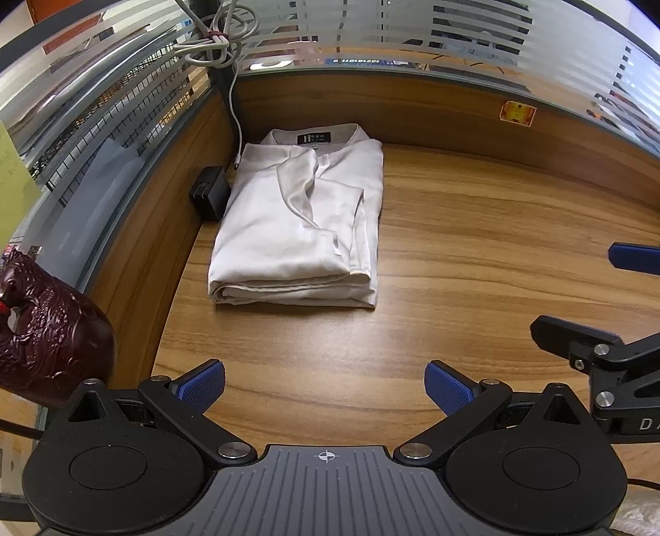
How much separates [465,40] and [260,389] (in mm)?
504

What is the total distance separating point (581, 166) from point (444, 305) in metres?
0.400

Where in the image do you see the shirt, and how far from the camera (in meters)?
(297,230), 0.291 meters

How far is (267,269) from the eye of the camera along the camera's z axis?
274 millimetres

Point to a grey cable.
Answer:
(234, 120)

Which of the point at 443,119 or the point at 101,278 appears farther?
the point at 443,119

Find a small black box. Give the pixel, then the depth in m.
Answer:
[210, 193], 0.340 m

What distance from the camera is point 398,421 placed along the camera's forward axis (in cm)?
24.5

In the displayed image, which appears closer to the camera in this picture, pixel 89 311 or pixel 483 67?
pixel 89 311

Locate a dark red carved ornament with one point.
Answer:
(45, 342)

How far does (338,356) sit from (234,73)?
39.2 cm

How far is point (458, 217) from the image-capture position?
0.364m

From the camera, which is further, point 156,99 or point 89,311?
point 156,99

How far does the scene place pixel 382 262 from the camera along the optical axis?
329 millimetres

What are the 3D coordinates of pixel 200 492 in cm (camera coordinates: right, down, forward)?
(-2.4, 3.9, 4.3)

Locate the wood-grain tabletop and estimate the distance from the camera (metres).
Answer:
(474, 264), 0.328 metres

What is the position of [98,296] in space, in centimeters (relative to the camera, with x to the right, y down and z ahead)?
(-19.2, 1.5, 20.1)

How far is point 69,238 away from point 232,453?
23.5 cm

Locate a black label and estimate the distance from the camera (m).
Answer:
(314,137), 0.398 m

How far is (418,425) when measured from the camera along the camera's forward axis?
24.2 cm

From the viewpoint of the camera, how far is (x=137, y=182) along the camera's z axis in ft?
0.805

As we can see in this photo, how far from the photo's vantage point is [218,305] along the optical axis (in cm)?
30.6

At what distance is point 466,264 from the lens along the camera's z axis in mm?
329
